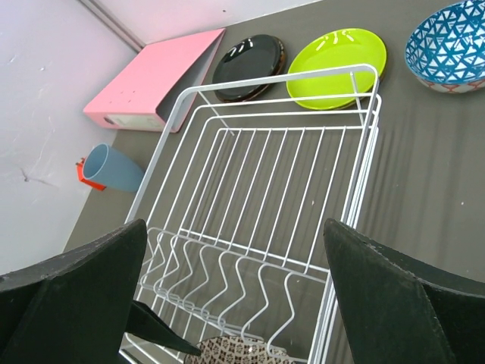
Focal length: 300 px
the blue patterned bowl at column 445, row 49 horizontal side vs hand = right
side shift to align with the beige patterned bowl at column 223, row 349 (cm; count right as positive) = -2
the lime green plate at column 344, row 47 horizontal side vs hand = right
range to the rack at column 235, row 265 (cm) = 44
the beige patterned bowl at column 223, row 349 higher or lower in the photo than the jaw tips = lower
